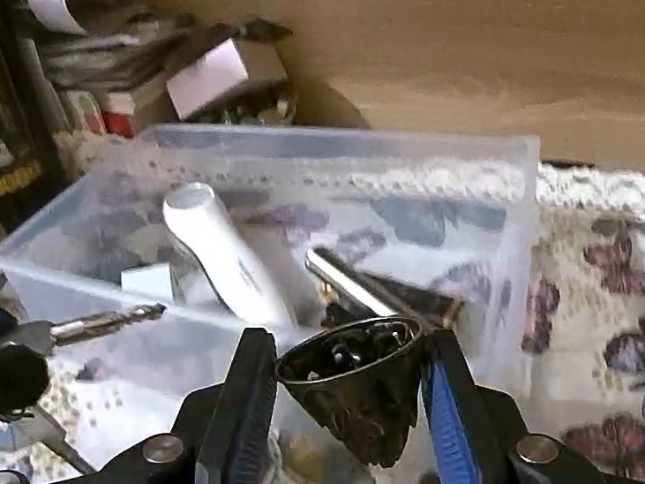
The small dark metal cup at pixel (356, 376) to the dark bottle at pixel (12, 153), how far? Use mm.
381mm
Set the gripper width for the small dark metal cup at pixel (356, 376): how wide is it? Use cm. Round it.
3cm
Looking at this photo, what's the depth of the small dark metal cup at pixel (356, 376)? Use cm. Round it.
10cm
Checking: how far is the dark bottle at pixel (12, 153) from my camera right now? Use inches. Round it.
15in
